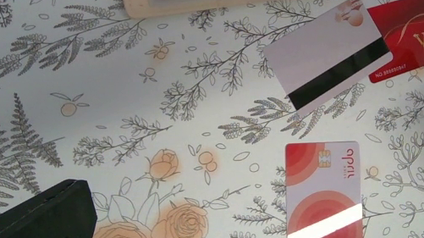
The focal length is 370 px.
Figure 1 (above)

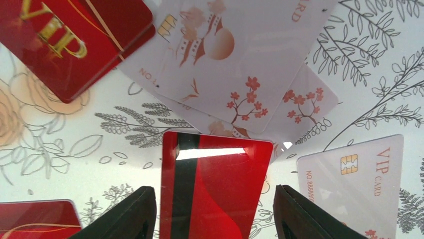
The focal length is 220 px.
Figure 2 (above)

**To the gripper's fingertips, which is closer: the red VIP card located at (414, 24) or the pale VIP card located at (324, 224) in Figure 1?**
The pale VIP card.

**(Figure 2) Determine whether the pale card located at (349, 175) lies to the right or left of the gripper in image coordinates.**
Right.

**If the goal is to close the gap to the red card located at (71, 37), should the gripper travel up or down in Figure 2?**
Up.

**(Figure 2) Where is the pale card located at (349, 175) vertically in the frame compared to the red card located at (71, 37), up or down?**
Down.

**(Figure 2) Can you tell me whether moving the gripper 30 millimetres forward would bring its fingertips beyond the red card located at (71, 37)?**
Yes.

